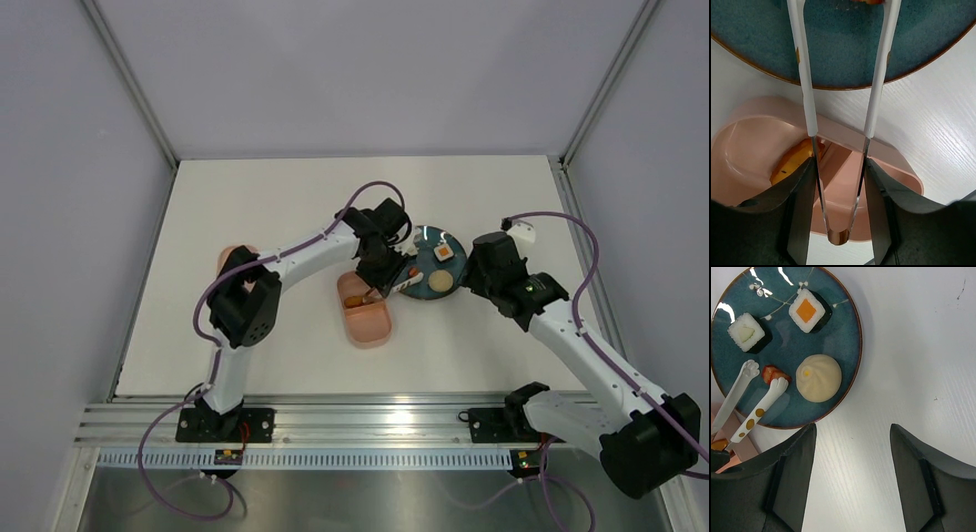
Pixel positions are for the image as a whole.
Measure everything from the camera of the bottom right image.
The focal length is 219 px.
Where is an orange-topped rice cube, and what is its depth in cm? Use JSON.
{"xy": [808, 310], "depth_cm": 25.9}
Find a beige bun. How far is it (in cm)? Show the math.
Position in the image: (818, 377)
Edges: (818, 354), (818, 402)
Size in pixels = 402 − 354 = 48 px
True size ≈ 5.7 cm
Distance = focal length × true size / size in pixels = 219 × 5.7 / 48 = 26.0 cm
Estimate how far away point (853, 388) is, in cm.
29.0
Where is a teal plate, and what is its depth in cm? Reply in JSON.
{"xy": [841, 337], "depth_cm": 27.1}
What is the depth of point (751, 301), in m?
0.292
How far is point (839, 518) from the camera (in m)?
0.308
